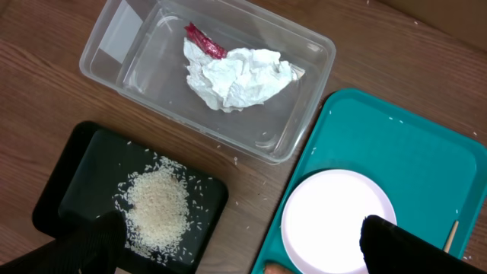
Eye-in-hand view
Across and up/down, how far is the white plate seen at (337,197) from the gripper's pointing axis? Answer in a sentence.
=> In gripper coordinates, pointing the fingers straight at the white plate seen at (337,197) calls for a shift of 6.2 inches to the right and 7.9 inches down.
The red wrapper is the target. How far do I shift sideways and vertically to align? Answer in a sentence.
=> Move 2.1 inches to the left and 1.1 inches up.
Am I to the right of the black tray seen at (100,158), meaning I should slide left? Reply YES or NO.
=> YES
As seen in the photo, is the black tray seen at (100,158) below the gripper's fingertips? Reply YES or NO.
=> NO.
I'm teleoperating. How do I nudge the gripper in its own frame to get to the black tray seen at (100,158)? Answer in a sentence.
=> The hand-frame displacement from the fingertips to the black tray seen at (100,158) is 9.7 inches to the left, 5.8 inches down and 11.5 inches forward.
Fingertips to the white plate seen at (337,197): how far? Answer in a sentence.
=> Distance is 14.3 inches.
